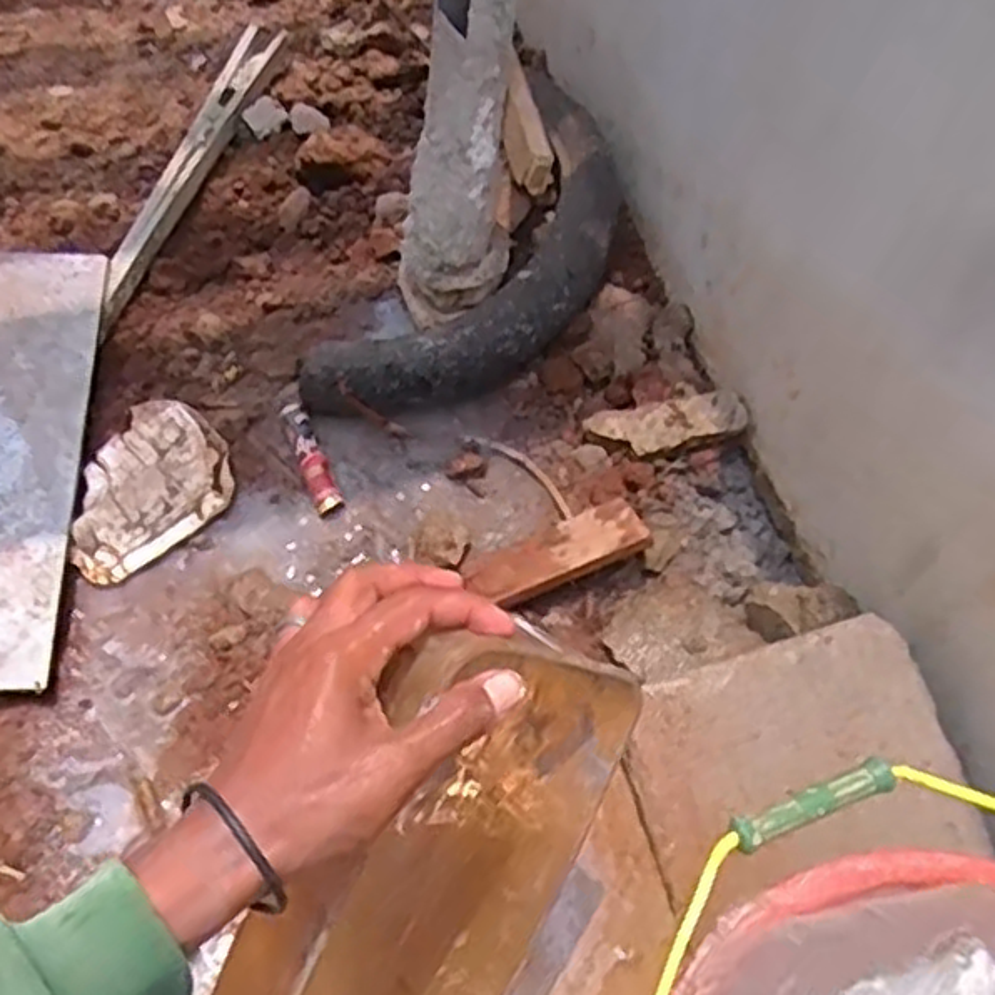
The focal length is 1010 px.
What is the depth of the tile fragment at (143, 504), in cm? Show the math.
Endpoints: (70, 561), (224, 441)
Real size ≈ 15.9 cm
Size in the image = √((224 - 70)² + (561 - 441)²) = 195 px
Distance = focal length · real size / size in the image = 1010 · 15.9 / 195 = 82.4 cm
